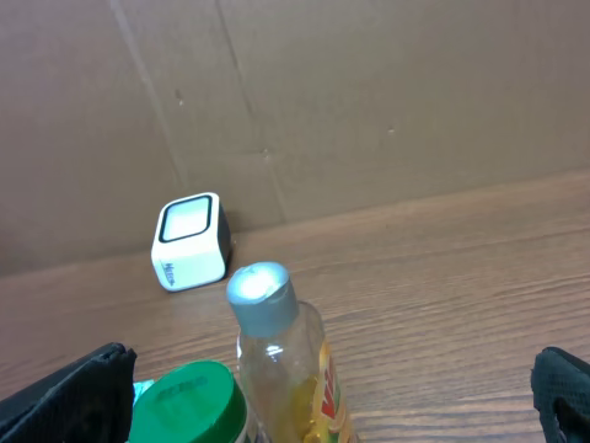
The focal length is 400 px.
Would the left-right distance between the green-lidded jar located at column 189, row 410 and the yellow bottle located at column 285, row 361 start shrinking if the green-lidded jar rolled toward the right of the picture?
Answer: yes
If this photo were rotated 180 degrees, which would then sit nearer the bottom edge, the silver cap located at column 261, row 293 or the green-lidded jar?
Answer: the silver cap
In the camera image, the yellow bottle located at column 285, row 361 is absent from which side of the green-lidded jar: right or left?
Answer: left
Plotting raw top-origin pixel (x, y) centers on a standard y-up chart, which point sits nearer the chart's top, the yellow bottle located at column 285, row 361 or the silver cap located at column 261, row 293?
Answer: the yellow bottle
